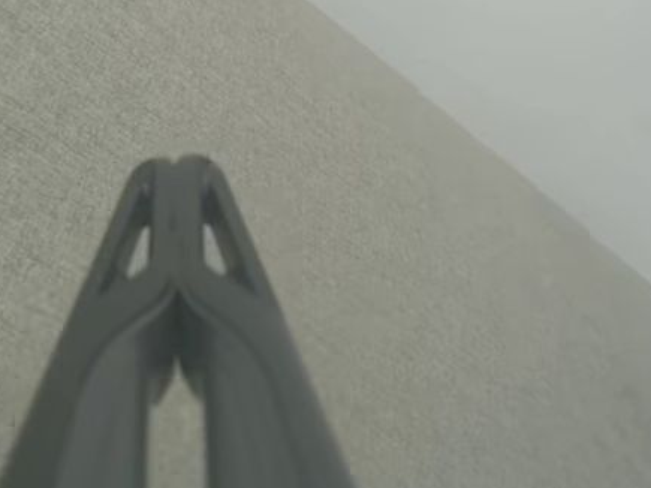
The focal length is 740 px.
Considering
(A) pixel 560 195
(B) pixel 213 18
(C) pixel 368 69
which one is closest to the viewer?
(B) pixel 213 18

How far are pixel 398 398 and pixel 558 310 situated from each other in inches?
7.46

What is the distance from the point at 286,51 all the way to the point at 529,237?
0.655 feet

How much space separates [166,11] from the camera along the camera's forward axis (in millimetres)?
319

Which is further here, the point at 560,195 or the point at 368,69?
the point at 560,195

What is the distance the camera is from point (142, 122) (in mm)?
266

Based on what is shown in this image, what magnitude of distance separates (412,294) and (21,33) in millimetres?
200

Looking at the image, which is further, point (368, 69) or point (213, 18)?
point (368, 69)

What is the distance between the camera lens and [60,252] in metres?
0.211

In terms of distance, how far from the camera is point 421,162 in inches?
16.96

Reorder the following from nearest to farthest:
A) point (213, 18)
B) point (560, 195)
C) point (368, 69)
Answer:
point (213, 18) → point (368, 69) → point (560, 195)

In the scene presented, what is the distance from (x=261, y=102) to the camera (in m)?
0.335

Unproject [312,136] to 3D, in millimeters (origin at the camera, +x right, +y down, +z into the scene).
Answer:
(-7, -52, 354)

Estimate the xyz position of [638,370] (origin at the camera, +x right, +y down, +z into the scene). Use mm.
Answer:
(186, 73, 494)

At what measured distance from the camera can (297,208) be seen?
1.017 ft

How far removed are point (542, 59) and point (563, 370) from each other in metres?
0.398

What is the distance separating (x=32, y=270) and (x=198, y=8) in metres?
0.189

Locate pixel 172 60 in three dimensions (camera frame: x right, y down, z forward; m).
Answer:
(-0.064, -0.078, 0.300)

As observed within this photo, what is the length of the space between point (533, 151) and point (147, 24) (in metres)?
0.578

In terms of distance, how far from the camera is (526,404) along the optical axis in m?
0.366

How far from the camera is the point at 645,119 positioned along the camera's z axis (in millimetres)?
776

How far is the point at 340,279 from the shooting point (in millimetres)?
307
